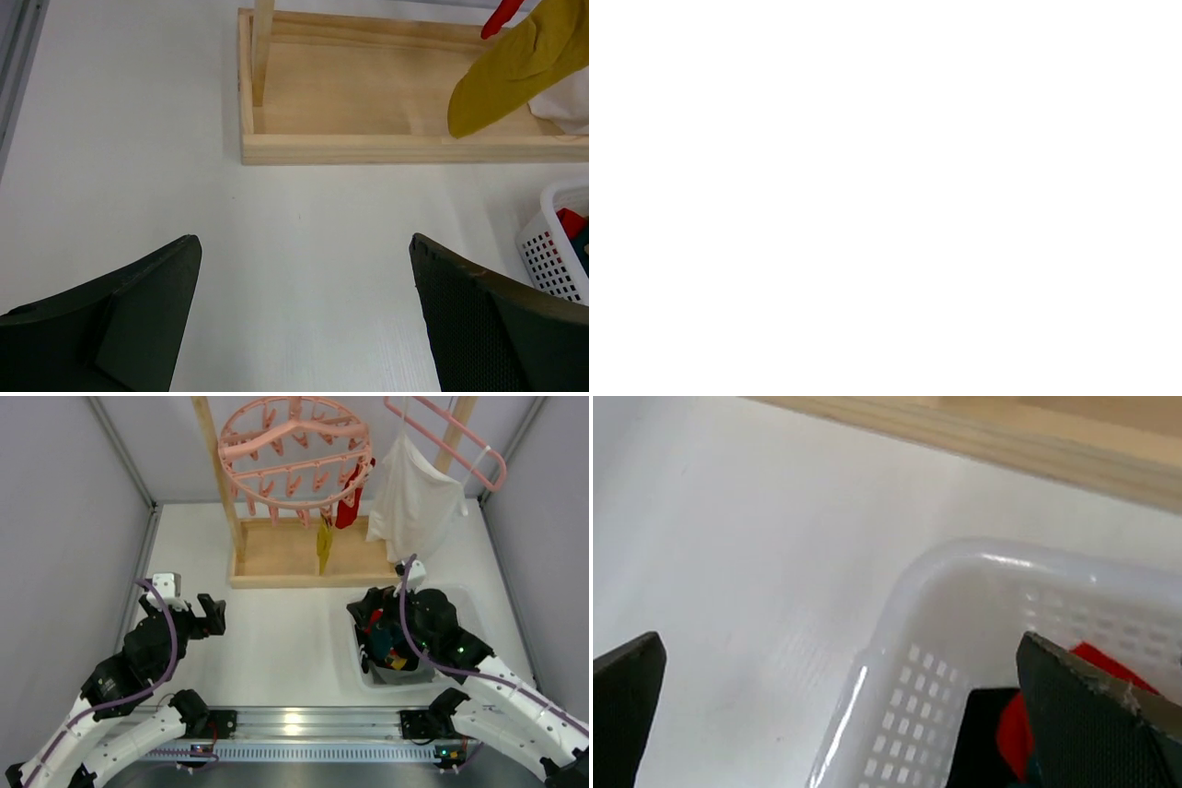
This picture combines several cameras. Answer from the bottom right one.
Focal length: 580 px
Q: What lateral correction lines the TCP up with the red basket sock at (1018, 736)? Answer in a sentence.
A: With respect to the gripper tips, the lateral displacement of the red basket sock at (1018, 736) is 3.2 inches to the right.
Q: What lateral correction lines the TCP up with the white basket at (970, 568)? Answer in a sentence.
A: With respect to the gripper tips, the lateral displacement of the white basket at (970, 568) is 2.1 inches to the right.
Q: From the fingertips, how far forward (along the gripper axis) is the white basket at (970, 568)? Answer in a sentence.
A: In the gripper's forward direction, the gap from the tips to the white basket at (970, 568) measures 2.9 inches.
